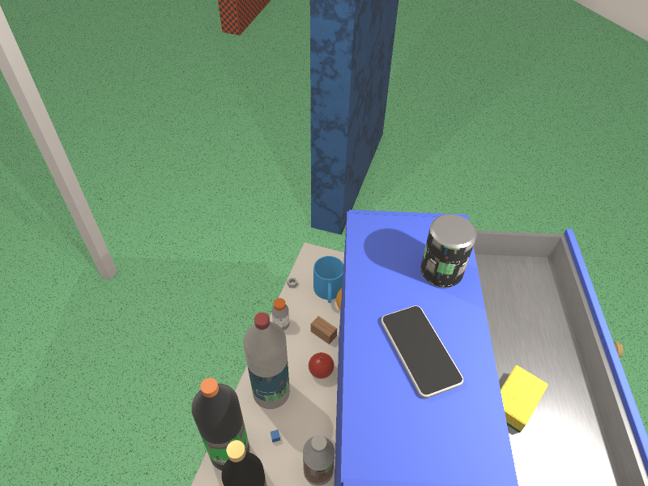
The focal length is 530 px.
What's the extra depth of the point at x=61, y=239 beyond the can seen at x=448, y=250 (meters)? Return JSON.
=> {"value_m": 1.64}
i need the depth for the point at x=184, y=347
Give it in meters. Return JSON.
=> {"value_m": 2.10}
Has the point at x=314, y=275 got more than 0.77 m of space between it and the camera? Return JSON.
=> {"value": true}
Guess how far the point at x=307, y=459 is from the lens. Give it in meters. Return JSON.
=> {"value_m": 1.05}
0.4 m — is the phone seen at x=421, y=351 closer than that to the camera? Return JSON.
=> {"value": false}
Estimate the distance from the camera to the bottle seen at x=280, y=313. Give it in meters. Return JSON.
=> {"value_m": 1.33}
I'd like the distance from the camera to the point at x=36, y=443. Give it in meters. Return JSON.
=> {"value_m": 1.84}
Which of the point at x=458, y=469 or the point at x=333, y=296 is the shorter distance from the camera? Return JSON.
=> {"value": "point at x=458, y=469"}
